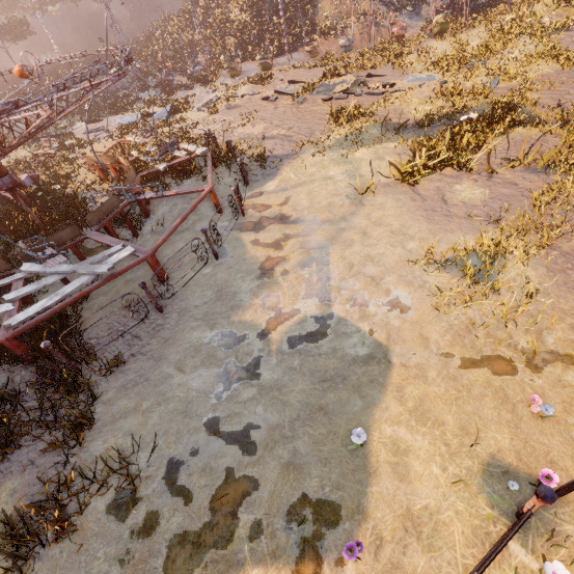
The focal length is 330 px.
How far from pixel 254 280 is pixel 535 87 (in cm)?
1332

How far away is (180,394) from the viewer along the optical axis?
6.03m

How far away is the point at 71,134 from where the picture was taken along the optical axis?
70.0 feet

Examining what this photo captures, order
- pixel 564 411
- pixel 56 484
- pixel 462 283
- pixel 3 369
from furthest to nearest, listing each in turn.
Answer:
pixel 3 369 → pixel 462 283 → pixel 56 484 → pixel 564 411

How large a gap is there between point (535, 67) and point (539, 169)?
805 centimetres

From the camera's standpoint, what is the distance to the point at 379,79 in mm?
17737

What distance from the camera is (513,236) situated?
651 cm

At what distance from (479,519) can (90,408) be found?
6413 millimetres

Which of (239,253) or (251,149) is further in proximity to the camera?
(251,149)

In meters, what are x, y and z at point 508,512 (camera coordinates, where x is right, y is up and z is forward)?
(2.62, -2.67, 3.80)

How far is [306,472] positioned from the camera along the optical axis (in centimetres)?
466

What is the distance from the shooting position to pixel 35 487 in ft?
17.6

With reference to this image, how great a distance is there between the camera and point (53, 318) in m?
8.28

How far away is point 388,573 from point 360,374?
2573 millimetres

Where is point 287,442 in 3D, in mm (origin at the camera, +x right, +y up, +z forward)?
(8, -2365, 5016)

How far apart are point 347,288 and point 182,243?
531cm

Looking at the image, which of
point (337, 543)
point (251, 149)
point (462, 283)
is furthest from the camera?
point (251, 149)

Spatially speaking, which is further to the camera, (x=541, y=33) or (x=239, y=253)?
(x=541, y=33)

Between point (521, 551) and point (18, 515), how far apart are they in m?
6.85

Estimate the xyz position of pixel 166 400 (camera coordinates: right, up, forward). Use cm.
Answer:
(-214, -203, 601)

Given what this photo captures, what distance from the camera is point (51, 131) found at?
22708mm

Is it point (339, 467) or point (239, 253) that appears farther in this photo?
point (239, 253)

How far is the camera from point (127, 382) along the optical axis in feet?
21.3
